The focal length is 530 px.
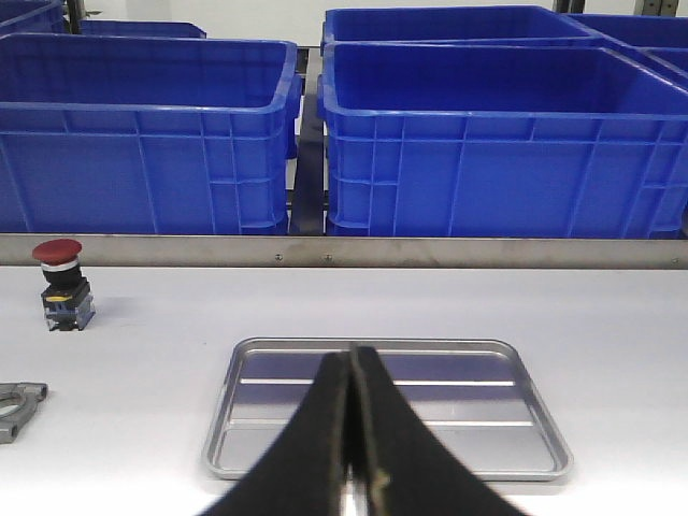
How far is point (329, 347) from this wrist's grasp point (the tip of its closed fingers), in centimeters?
34.3

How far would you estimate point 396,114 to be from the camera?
20.59 inches

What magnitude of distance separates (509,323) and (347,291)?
16.2 centimetres

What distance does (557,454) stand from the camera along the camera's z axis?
1.154ft

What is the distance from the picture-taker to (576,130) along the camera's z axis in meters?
0.536

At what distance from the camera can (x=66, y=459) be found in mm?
347

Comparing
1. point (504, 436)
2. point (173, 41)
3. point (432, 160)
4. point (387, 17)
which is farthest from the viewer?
point (387, 17)

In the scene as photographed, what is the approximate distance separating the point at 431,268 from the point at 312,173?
0.234 meters

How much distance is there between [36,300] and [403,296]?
36.7 cm

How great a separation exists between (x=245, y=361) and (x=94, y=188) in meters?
0.276

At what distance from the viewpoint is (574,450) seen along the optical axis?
0.363m

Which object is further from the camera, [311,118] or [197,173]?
[311,118]

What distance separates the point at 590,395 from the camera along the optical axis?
41.5cm

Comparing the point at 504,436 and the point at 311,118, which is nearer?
the point at 504,436

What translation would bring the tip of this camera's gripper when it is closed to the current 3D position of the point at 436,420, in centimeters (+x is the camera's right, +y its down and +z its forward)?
(6.6, 9.4, 26.5)

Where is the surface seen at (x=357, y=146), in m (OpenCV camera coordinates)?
(0.017, -0.102, 0.547)

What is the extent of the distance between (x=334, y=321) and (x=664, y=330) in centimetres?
30.8

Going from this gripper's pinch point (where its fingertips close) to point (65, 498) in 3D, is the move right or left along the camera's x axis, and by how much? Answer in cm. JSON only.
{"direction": "left", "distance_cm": 16.8}

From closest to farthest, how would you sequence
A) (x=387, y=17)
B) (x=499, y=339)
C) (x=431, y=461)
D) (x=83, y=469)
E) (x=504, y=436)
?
1. (x=431, y=461)
2. (x=83, y=469)
3. (x=504, y=436)
4. (x=499, y=339)
5. (x=387, y=17)

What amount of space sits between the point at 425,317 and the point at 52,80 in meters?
0.668

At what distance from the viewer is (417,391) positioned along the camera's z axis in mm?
409

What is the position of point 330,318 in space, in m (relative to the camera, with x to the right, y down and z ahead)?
(-0.010, 0.070, 0.507)

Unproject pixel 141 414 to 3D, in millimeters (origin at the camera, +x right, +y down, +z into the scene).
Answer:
(-144, 122, 385)

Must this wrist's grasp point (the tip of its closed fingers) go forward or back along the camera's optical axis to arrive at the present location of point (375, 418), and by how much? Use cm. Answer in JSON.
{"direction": "back", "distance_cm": 3.2}

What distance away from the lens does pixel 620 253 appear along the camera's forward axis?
1.996ft

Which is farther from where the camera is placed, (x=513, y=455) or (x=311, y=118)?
(x=311, y=118)

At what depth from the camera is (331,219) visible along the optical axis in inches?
24.06
